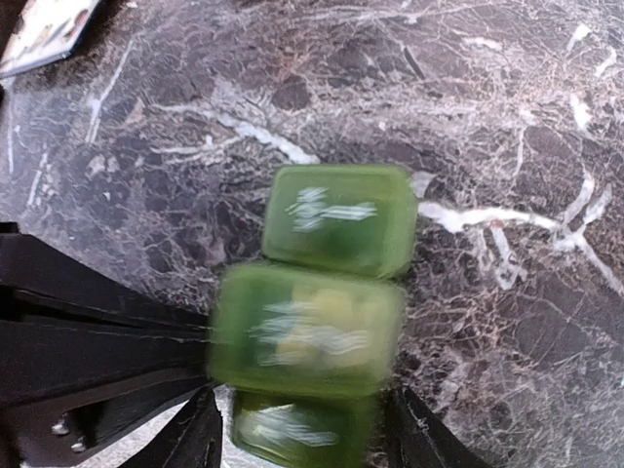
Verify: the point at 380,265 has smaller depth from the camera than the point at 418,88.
yes
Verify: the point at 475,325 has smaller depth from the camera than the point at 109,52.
yes
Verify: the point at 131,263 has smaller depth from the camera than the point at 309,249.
no
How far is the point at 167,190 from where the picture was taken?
5.3 in
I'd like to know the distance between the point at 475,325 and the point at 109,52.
9.5 in
